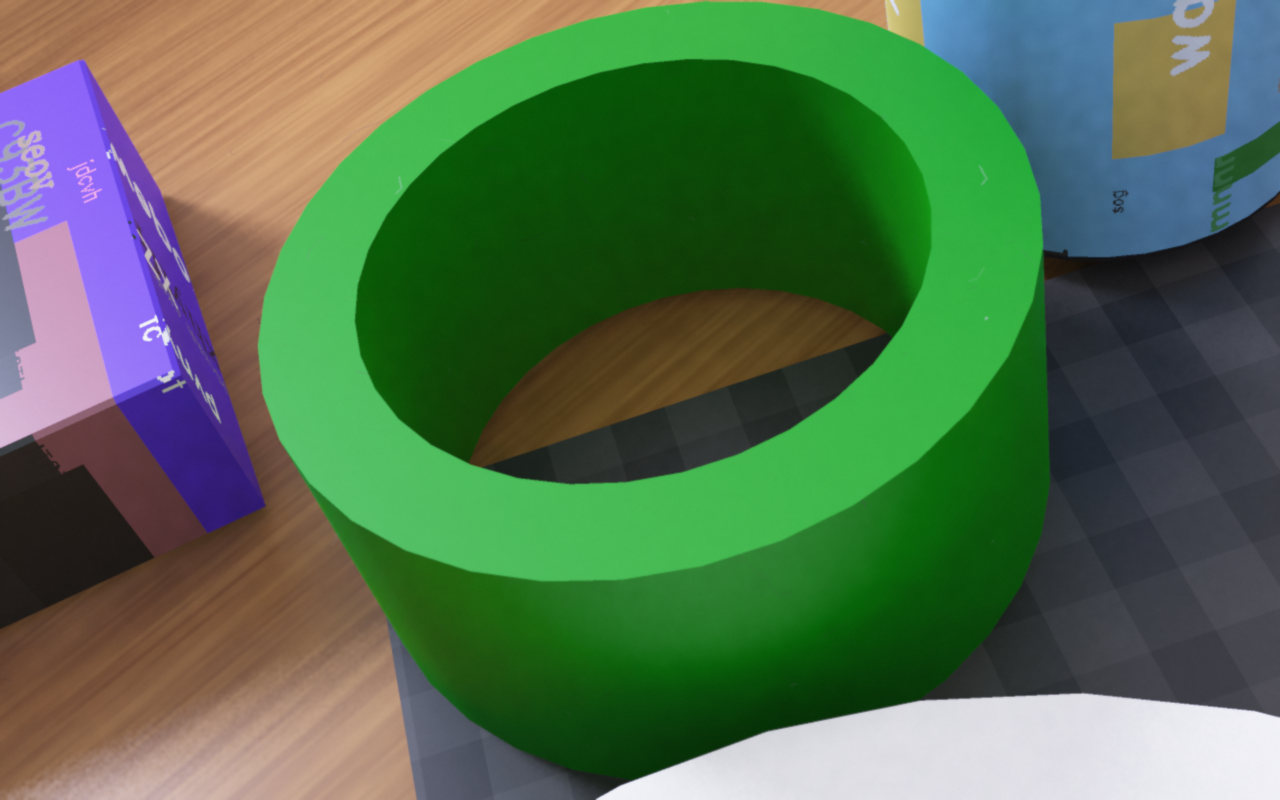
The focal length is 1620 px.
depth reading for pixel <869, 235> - 24.0 centimetres
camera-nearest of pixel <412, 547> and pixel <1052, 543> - Pixel <412, 547>
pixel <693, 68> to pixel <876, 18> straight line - 8.8 centimetres
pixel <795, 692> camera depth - 19.9 centimetres
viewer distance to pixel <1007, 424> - 19.3 centimetres
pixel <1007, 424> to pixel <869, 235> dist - 5.5 centimetres
